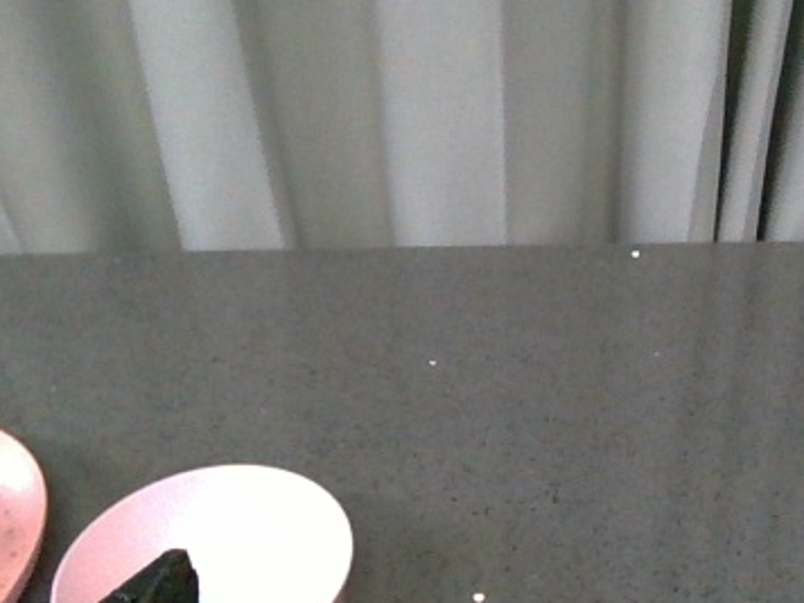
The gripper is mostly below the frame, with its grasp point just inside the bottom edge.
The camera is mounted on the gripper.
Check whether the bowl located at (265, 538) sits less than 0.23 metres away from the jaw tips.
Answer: Nope
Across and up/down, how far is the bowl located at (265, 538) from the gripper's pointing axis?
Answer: Left by 0.117 metres and down by 0.210 metres
